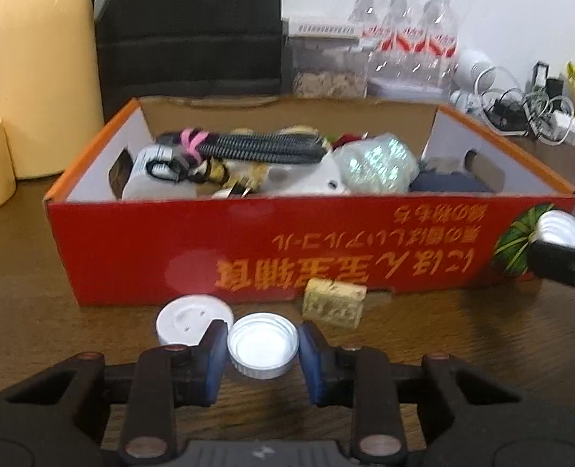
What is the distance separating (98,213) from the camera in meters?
0.180

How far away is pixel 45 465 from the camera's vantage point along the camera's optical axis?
47 millimetres

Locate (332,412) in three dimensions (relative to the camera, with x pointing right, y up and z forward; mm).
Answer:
(21, -81, 168)

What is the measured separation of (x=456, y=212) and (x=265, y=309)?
0.392 feet

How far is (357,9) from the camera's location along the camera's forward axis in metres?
0.572

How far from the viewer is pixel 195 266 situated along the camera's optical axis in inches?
8.05

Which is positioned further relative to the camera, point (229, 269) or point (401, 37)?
point (401, 37)

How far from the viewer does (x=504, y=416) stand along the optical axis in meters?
0.063

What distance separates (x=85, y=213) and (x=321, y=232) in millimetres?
118

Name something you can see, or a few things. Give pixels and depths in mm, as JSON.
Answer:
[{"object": "white cap", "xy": [263, 346], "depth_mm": 148}, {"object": "white disc", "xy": [193, 319], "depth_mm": 200}, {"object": "tile", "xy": [334, 306], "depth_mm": 209}, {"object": "red box", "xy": [160, 248], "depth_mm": 196}]

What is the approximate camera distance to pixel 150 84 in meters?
0.488

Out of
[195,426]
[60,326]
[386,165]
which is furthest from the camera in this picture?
[386,165]

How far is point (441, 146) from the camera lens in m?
0.401

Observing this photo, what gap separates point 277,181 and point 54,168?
0.887ft

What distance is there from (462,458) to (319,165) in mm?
230

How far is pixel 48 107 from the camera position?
13.50 inches

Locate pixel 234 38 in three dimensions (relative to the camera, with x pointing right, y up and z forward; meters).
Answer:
(-0.067, 0.254, 0.475)

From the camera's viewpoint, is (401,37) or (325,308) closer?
(325,308)
